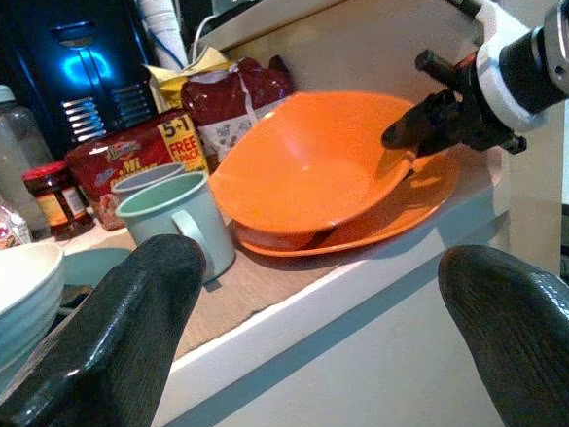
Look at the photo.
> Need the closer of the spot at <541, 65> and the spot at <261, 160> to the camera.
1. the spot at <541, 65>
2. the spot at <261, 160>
1
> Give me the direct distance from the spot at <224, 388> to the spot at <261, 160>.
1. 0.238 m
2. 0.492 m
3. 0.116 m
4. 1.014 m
1
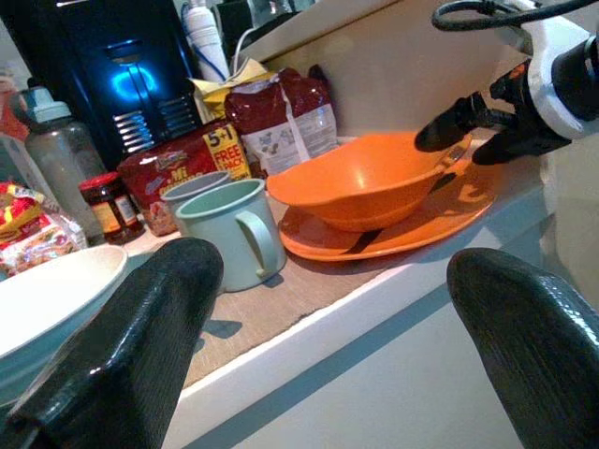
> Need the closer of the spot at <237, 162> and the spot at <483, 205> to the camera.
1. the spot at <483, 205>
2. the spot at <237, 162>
1
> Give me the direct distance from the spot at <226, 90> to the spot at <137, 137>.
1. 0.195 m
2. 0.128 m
1
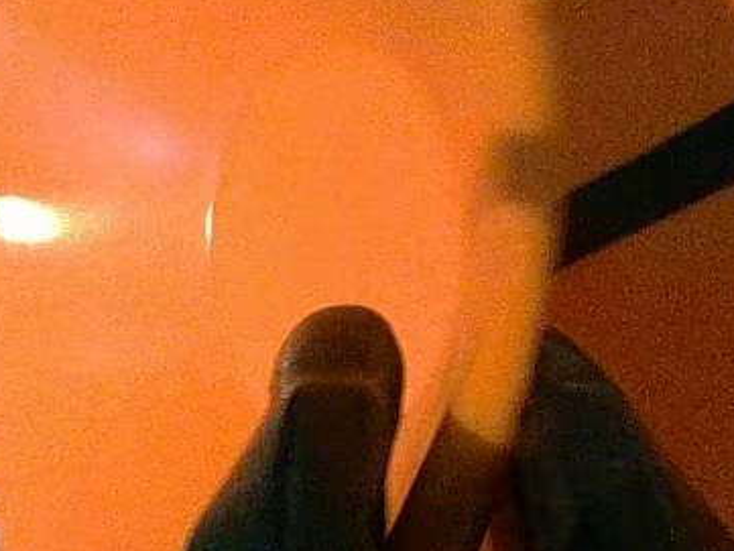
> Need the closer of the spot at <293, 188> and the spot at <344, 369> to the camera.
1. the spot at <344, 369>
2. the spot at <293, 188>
1
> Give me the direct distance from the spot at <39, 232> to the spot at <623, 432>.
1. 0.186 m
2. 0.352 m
1
